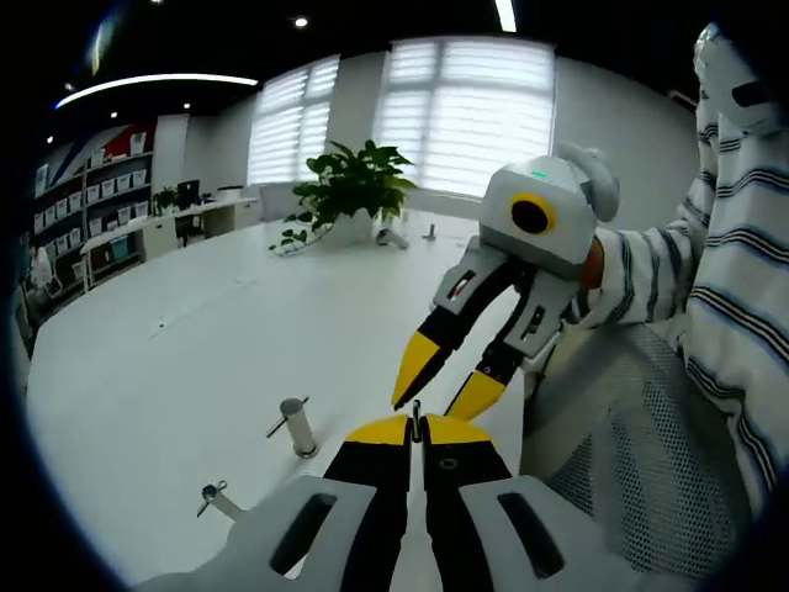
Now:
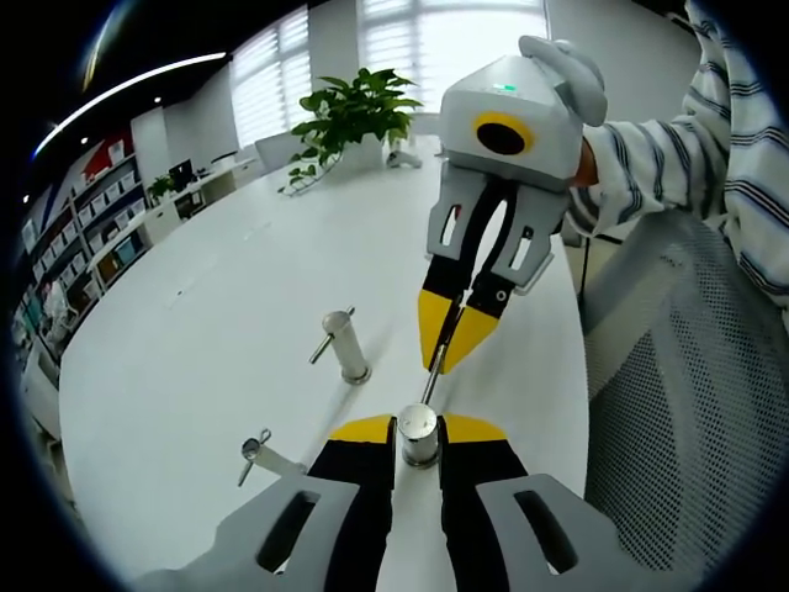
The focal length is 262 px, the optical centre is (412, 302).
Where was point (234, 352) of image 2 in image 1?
[204, 401]
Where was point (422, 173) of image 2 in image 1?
[407, 254]
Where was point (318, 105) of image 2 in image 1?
[323, 169]
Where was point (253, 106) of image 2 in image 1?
[268, 145]
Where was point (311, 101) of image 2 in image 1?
[317, 164]
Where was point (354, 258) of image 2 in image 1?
[323, 339]
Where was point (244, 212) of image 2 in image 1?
[235, 260]
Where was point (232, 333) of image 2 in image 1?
[204, 383]
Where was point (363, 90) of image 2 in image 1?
[365, 162]
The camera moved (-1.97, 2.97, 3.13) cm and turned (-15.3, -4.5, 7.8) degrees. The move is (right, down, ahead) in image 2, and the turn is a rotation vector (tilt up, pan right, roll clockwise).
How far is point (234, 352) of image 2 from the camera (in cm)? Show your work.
In image 1: (204, 401)
Lens distortion: too large to triangulate
Depth by eye ≈ 23.2 cm
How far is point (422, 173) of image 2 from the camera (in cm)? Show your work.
In image 1: (407, 254)
Lens distortion: too large to triangulate
Depth by eye ≈ 69.8 cm
